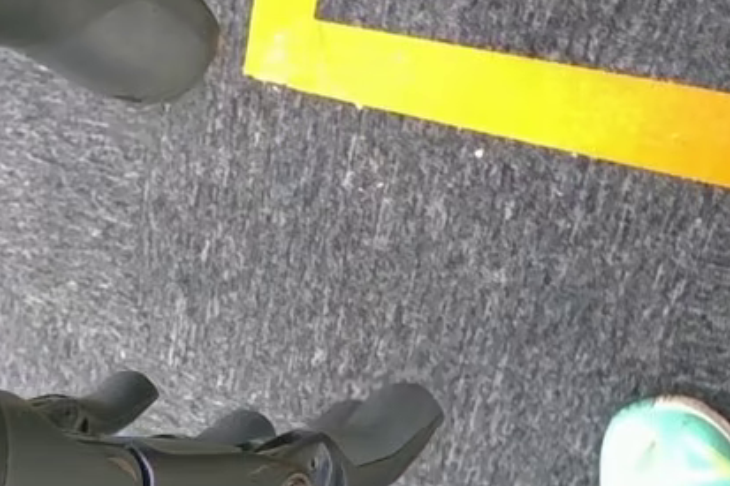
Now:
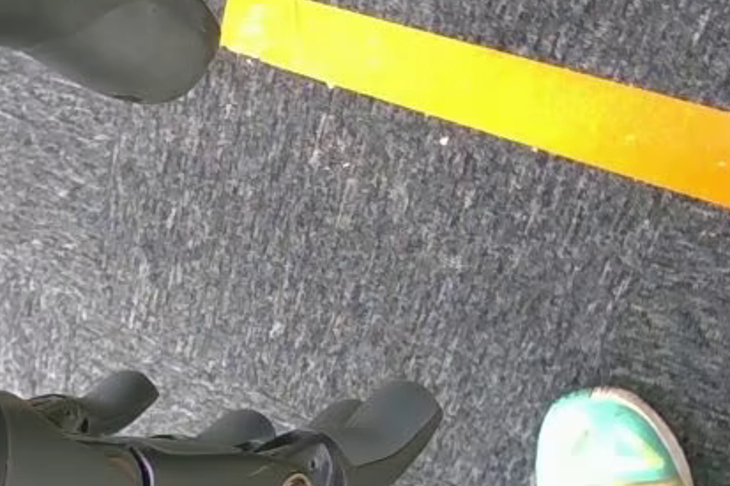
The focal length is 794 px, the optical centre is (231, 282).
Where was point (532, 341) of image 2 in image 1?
[587, 353]
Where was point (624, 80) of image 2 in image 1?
[663, 77]
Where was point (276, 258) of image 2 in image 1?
[314, 284]
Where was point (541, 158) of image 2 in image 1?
[582, 163]
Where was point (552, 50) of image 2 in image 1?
[584, 52]
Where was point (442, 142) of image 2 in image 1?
[477, 154]
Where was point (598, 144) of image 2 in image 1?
[640, 144]
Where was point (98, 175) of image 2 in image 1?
[130, 213]
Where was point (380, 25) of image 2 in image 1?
[406, 42]
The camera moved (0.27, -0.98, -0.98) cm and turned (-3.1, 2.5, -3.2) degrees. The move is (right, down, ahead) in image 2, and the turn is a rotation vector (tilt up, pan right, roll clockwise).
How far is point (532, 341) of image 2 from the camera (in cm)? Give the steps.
Match in image 1: (587, 353)
Lens distortion: small
Without the rotation = (587, 353) rotated by (3.1, -2.5, 3.2) degrees = (542, 327)
Shift in y = 327 - 341 = -14 px
Pixels from centre = 327 - 282 = 45 px
Depth = (focal length * move down - pixels from centre * move ahead) / shift = (794 * (-0.98) - 45 * (-0.98)) / (-14) = (-778.12 - (-44.1)) / (-14) = -734.02 / (-14) = 52.4 cm
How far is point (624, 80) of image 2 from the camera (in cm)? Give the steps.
Match in image 1: (663, 77)
Lens distortion: small
Without the rotation = (663, 77) rotated by (3.1, -2.5, 3.2) degrees = (637, 59)
Shift in y = 59 - 80 = -21 px
Pixels from centre = 59 - 282 = -223 px
Depth = (focal length * move down - pixels from centre * move ahead) / shift = (794 * (-0.98) - (-223) * (-0.98)) / (-21) = (-778.12 - 218.54) / (-21) = -996.66 / (-21) = 47.5 cm
